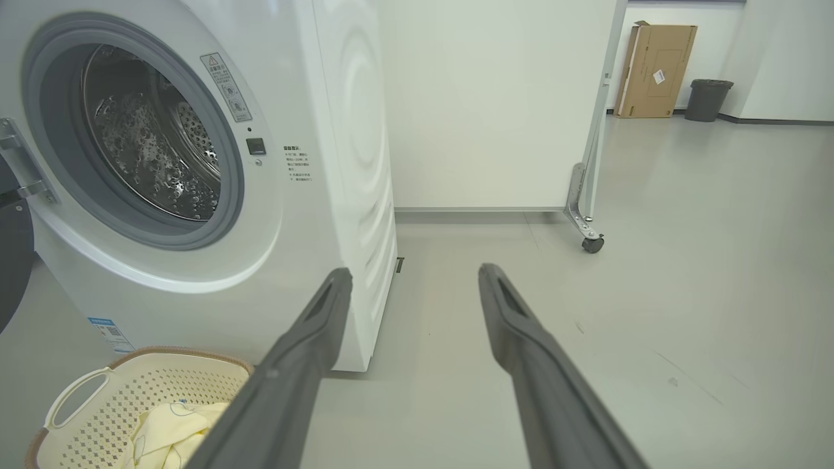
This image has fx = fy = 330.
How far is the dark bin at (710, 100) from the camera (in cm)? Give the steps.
Real size ≈ 24.3 cm
Edges: (690, 96), (722, 103)
Size in the image = √((722 − 690)² + (103 − 96)²) = 33 px
Distance from the camera = focal length × real size ÷ size in the image = 330 × 24.3 ÷ 33 = 243.0 cm
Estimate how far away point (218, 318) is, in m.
0.582
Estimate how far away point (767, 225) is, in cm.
107.1
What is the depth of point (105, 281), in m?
0.565
